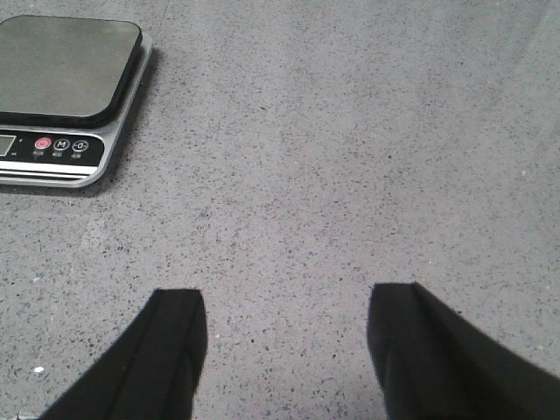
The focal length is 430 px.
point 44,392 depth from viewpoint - 25 cm
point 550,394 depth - 7 cm
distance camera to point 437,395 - 7 cm
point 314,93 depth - 43 cm
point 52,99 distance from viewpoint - 35 cm
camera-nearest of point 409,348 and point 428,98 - Point 409,348
